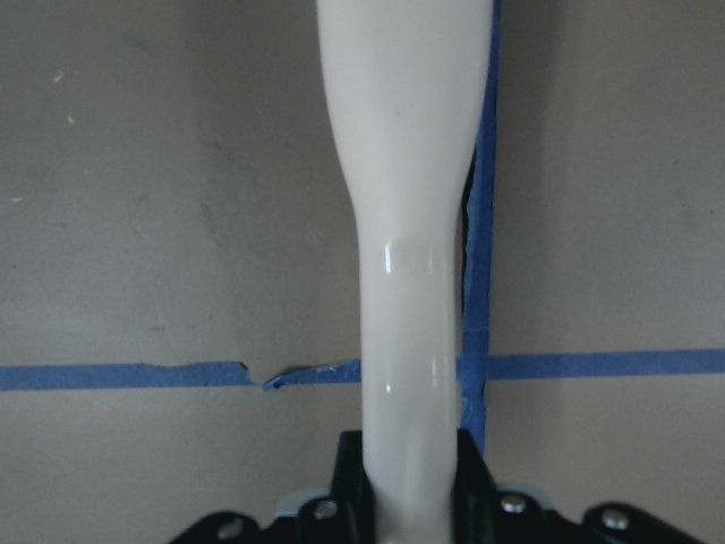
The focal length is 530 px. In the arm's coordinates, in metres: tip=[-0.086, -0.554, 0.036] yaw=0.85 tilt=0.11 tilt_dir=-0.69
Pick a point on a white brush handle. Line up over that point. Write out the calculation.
White brush handle: at (403, 61)
Going straight down, the gripper lands at: (396, 405)
Error right in the image ~ 0.000 m
Error up in the image ~ 0.111 m
Image right, in the arm's axes = (cos(yaw), sin(yaw)) = (cos(0.85), sin(0.85)) = (0.660, 0.751)
Image up, in the arm's axes = (-sin(yaw), cos(yaw)) = (-0.751, 0.660)
Move = error right * image right + error up * image up = 0.000 * (0.660, 0.751) + 0.111 * (-0.751, 0.660) = (-0.083, 0.073) m
Goal = tip + move = (-0.086, -0.554) + (-0.083, 0.073) = (-0.169, -0.481) m
Length of the move = sqrt((-0.083)**2 + 0.073**2) = 0.111 m
Already lined up (within 0.02 m)? 0.111 >= 0.02, so no
